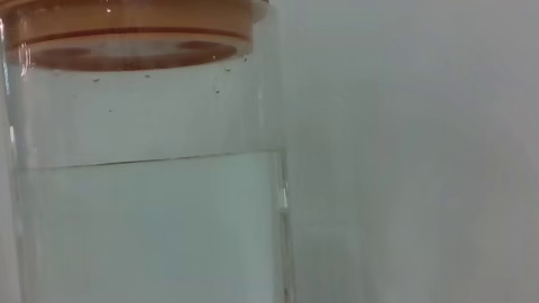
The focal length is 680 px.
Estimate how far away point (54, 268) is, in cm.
33.4
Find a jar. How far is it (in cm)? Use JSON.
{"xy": [140, 75], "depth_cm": 32.1}
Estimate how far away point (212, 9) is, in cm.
32.3
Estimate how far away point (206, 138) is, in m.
0.329
